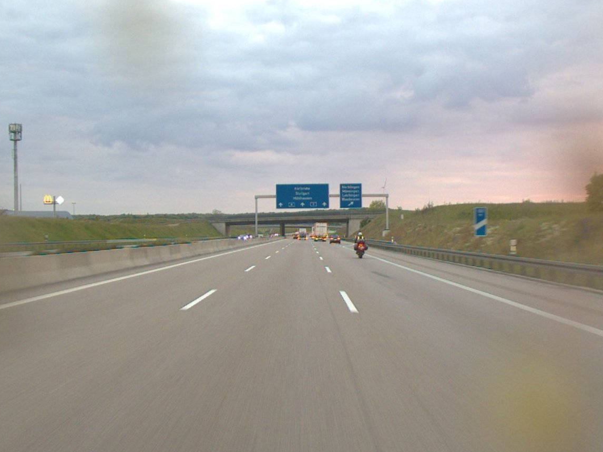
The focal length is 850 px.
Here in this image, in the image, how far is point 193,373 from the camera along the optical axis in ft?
30.2

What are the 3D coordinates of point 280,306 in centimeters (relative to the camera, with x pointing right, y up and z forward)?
(-44, -163, 1799)

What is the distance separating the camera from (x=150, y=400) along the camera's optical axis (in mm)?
7824

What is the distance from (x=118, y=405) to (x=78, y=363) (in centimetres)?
254

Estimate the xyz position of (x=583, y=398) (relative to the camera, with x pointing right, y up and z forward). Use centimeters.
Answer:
(270, -157, 807)

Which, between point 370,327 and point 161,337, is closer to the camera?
point 161,337

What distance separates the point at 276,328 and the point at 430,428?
23.6 feet

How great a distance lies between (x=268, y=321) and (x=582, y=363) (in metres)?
6.12

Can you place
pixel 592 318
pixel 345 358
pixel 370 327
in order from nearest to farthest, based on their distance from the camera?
pixel 345 358, pixel 370 327, pixel 592 318

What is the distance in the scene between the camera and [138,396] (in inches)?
320

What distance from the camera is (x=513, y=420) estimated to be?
277 inches

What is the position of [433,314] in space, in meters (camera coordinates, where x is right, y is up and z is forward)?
(2.56, -1.64, 16.33)

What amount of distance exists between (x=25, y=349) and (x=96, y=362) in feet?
4.88

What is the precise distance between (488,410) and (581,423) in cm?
82

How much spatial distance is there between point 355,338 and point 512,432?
593 cm

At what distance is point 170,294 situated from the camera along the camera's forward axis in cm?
2117

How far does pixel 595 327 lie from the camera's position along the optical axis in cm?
1432

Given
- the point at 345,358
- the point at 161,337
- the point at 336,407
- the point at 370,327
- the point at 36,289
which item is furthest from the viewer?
the point at 36,289

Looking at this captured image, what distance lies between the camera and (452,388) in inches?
333

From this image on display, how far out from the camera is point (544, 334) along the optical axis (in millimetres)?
13086

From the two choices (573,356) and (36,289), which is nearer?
(573,356)

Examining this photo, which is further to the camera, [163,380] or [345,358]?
[345,358]

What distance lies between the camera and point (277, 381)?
28.6 feet
